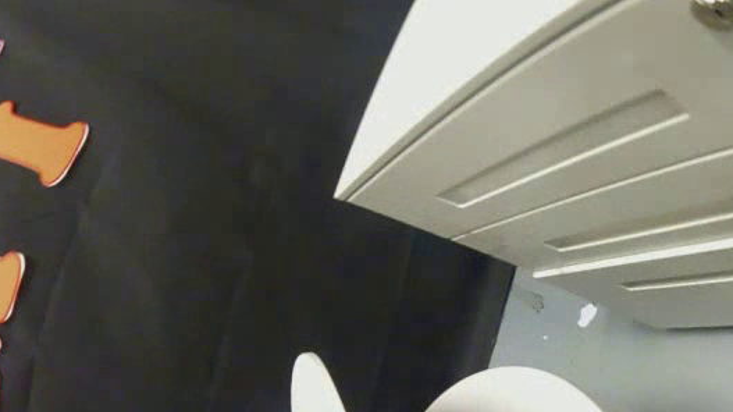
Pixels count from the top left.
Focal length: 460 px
Prompt: Which of the black cloth wall at pixel (188, 247) and the point at (430, 386) is at the greater distance from the camera?
Response: the point at (430, 386)

Prompt: Give an estimate of the distance between the point at (298, 233) and the black cloth wall at pixel (188, 247).
Response: 24.1 cm

Prompt: What depth would a depth sensor at the camera report for the point at (298, 233)?
Response: 99.2 cm

